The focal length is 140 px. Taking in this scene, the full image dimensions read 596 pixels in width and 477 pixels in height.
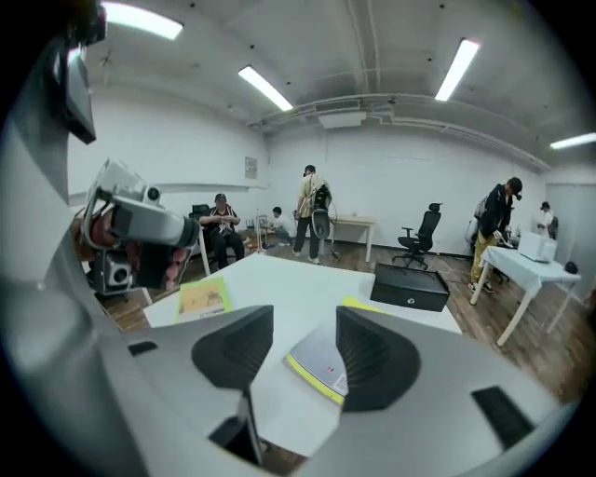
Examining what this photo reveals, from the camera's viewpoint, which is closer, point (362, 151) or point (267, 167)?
point (362, 151)

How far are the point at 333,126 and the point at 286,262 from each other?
347.4 centimetres

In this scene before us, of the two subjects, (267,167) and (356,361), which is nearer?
(356,361)

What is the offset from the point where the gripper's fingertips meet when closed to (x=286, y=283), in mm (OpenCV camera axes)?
(-61, 122, 405)

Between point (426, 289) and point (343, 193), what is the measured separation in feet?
10.565

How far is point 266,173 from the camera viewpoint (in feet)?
12.951

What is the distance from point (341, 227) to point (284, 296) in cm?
319.0

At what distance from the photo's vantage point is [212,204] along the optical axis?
2.666m

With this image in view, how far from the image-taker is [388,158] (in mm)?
2647

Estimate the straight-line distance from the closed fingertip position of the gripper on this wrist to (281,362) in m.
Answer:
0.234

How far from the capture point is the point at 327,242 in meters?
3.551

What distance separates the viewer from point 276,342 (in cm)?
27.2

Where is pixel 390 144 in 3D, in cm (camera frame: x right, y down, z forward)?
(195.1, -209.4, 254.5)

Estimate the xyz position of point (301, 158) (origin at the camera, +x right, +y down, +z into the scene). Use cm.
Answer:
(-8.4, -208.7, 345.0)

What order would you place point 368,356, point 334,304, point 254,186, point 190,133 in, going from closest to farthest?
point 368,356 → point 334,304 → point 190,133 → point 254,186

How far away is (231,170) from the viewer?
2.855 m

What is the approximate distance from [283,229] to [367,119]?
10.930 feet

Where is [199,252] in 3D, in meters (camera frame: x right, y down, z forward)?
(-2.161, 0.324, 2.500)

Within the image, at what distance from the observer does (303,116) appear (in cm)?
277.1

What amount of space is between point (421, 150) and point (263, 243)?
4153 mm

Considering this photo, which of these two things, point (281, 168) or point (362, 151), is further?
point (281, 168)

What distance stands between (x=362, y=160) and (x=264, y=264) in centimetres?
331.5

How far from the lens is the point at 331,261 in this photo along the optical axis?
2.485 meters

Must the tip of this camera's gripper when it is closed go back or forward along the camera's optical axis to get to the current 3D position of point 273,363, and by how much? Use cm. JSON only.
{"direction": "forward", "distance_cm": 11.4}

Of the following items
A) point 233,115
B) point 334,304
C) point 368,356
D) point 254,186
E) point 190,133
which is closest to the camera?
point 368,356

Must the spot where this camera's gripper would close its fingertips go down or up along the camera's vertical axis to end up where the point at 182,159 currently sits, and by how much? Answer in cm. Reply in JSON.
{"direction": "up", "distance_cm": 143.0}

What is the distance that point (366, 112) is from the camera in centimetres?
209.2
